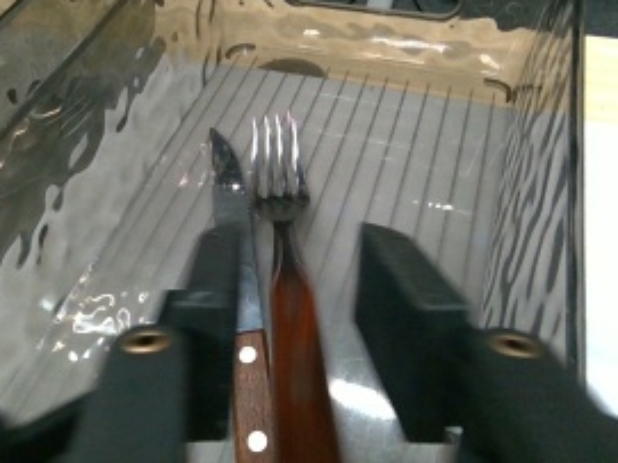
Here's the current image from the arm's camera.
Query: What distance separates the fork located at <286, 238> from the camera?
Result: 8.0 in.
Query: How much more remote from the camera is point <500, 35> than point <33, 382>?
Result: Roughly 2.8 in farther from the camera.
Query: how far away is point <238, 51> from the camera in this shot
Result: About 10.6 in from the camera.
